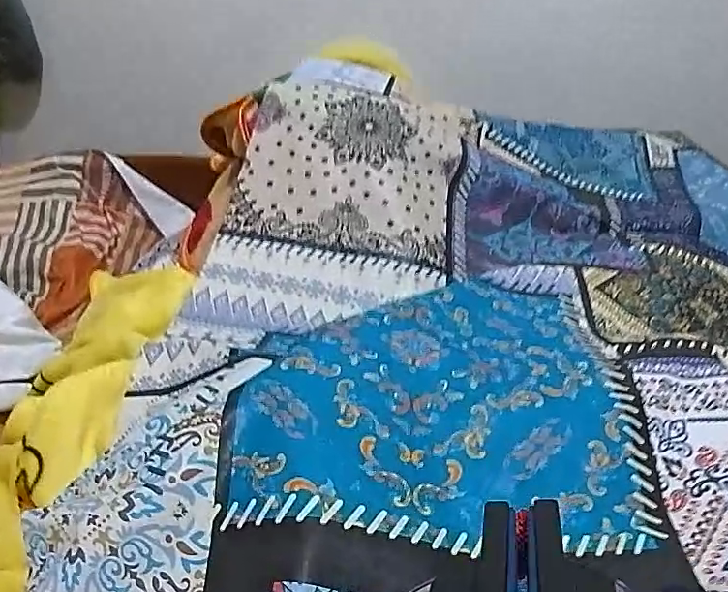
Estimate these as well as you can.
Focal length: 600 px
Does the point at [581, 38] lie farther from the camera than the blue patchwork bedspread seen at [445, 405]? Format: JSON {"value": true}
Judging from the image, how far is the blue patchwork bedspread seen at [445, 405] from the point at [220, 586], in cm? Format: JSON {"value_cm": 15.2}
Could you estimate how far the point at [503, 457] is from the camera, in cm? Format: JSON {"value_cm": 28.5}
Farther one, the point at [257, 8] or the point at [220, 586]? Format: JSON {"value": "point at [257, 8]"}
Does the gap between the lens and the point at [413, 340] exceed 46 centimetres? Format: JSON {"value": false}
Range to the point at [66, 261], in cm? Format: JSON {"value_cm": 77.7}
